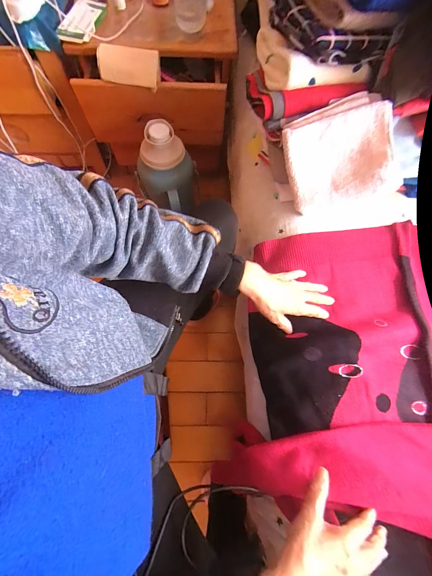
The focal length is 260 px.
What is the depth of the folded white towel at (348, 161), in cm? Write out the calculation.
Edge pixels: (285, 165), (393, 140)
Real span ≈ 19.5 cm
Span in the image = sqrt((393 - 285)^2 + (165 - 140)^2) = 111 px
Distance from the camera = focal length * real span / span in the image = 260 * 19.5 / 111 = 45.7 cm
